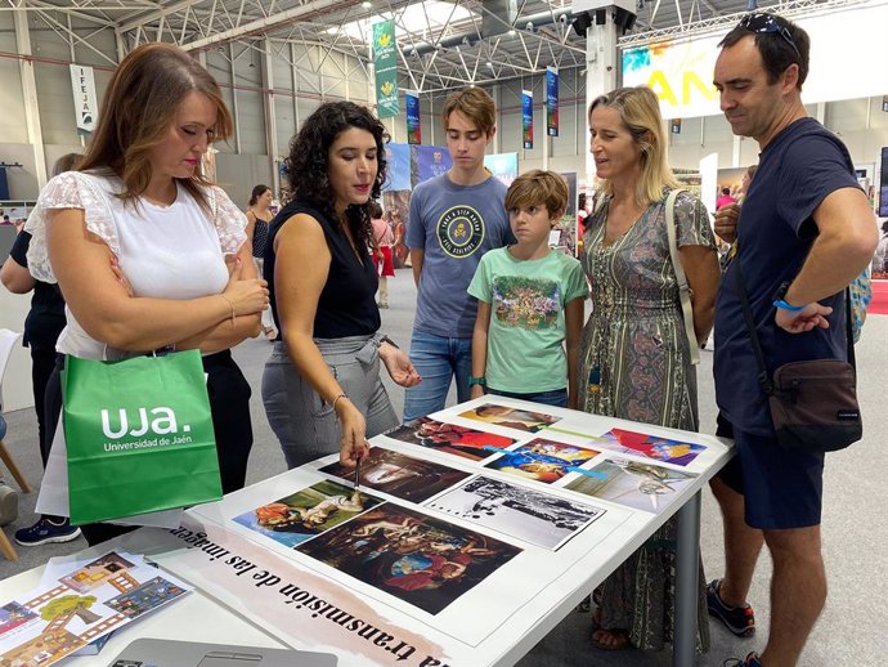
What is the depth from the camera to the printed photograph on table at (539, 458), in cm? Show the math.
Edges: (498, 452), (605, 474)
Physical size across the view ≈ 23.6 cm
Size in the image = √((605 - 498)² + (474 - 452)²) = 109 px
Focal length ≈ 660 px
Distance = focal length × physical size / size in the image = 660 × 23.6 / 109 = 142.9 cm
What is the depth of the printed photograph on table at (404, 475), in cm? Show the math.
Edges: (319, 469), (470, 475)
Physical size across the view ≈ 30.8 cm
Size in the image = √((470 - 319)² + (475 - 469)²) = 151 px
Distance = focal length × physical size / size in the image = 660 × 30.8 / 151 = 134.6 cm
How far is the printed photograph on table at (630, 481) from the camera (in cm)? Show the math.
Edges: (563, 488), (695, 476)
Physical size across the view ≈ 25.8 cm
Size in the image = √((695 - 563)² + (488 - 476)²) = 133 px
Distance = focal length × physical size / size in the image = 660 × 25.8 / 133 = 128.0 cm
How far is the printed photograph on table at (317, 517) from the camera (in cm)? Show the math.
Edges: (234, 520), (382, 499)
Physical size across the view ≈ 26.9 cm
Size in the image = √((382 - 234)² + (520 - 499)²) = 149 px
Distance = focal length × physical size / size in the image = 660 × 26.9 / 149 = 119.2 cm
